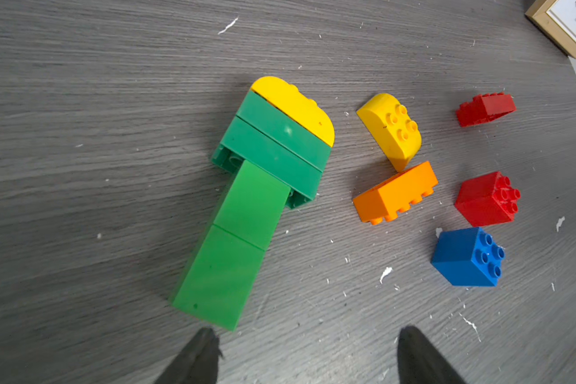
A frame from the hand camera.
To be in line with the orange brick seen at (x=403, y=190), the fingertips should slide 7.3 cm to the right.
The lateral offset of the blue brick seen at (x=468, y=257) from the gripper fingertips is 12.7 cm to the right.
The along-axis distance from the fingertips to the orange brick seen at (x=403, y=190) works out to 12.7 cm.
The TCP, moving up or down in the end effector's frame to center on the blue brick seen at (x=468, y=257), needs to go 6.6 cm down.
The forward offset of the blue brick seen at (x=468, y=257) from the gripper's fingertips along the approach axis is 11.6 cm.
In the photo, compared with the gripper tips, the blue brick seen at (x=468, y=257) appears higher.
